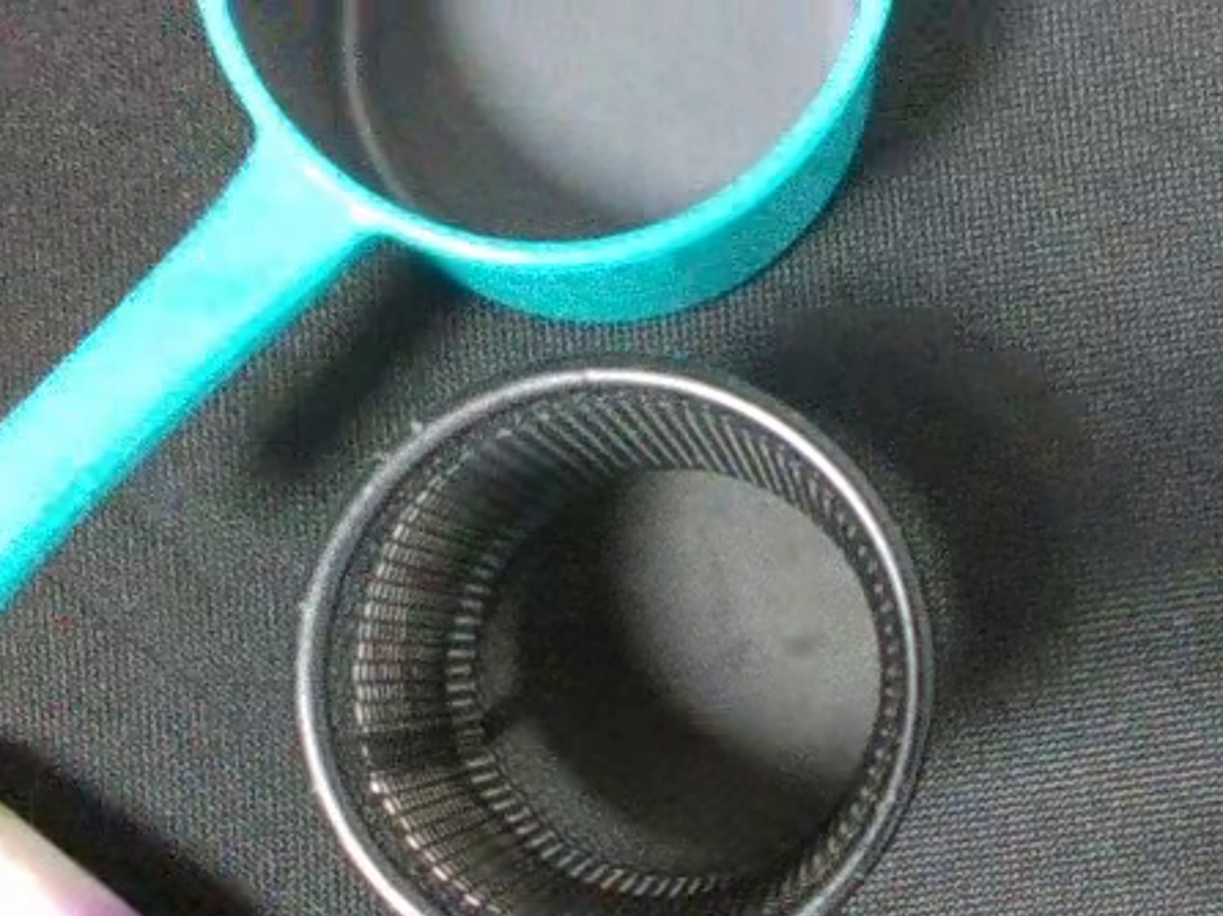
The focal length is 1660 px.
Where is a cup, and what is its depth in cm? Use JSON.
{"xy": [615, 678], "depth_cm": 31.6}
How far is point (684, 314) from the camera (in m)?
0.32
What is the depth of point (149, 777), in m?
0.33
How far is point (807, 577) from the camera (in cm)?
31.5
